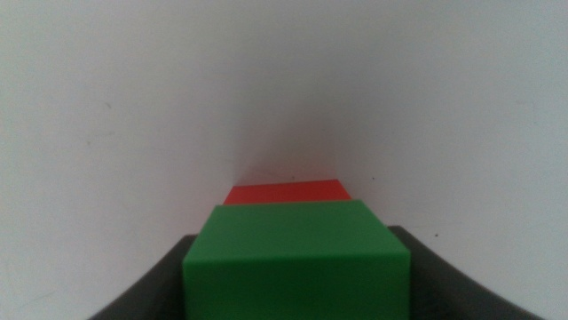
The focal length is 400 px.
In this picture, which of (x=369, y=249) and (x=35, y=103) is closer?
(x=369, y=249)

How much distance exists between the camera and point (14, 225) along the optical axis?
0.182 m

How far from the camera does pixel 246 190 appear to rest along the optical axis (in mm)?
176

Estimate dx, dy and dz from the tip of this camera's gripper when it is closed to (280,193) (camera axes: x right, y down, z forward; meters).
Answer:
(-0.007, -0.015, 0.052)

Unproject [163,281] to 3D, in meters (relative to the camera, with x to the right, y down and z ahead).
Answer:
(-0.028, 0.027, 0.090)

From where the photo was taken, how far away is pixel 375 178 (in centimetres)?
18.0

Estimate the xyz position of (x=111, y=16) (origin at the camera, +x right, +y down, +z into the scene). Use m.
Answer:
(-0.075, -0.062, 0.172)

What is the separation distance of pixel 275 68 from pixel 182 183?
6.6 cm

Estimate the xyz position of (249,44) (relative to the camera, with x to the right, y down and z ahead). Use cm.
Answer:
(-1.7, -5.0, 17.2)

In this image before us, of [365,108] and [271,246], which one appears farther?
[365,108]

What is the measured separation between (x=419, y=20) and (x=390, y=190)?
74 mm

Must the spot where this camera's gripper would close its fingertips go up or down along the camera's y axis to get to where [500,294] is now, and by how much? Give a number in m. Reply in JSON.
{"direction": "down", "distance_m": 0.033}

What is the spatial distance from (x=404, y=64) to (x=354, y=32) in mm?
25

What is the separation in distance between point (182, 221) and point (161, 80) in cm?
6.3

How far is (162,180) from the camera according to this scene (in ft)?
0.591

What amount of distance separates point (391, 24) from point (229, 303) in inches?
5.25

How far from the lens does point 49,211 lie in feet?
0.594

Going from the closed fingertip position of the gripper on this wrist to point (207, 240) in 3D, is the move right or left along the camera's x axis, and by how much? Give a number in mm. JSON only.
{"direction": "left", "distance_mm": 25}

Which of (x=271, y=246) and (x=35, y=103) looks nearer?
(x=271, y=246)

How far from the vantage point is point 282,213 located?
133 mm

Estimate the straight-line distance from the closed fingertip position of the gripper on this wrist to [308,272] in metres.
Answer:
0.024

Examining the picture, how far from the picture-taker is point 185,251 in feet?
0.338

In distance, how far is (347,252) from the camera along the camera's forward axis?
0.097 m

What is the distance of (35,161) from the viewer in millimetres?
178

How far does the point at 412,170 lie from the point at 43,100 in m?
0.164
